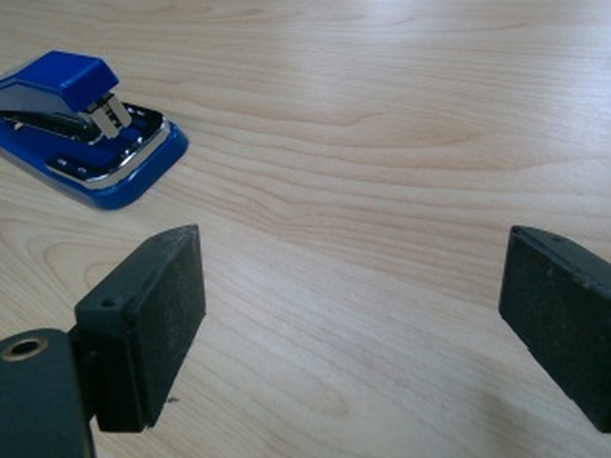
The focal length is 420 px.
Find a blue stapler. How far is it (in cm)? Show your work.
Location: (92, 142)
Edge pixels: (12, 71), (144, 189)
Size in pixels = √((144 − 12)² + (189 − 71)²) = 177 px
True size ≈ 7.9 cm
Depth = focal length × true size / size in pixels = 420 × 7.9 / 177 = 18.7 cm
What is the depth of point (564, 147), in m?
0.169
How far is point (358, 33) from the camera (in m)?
0.261
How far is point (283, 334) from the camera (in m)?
0.139
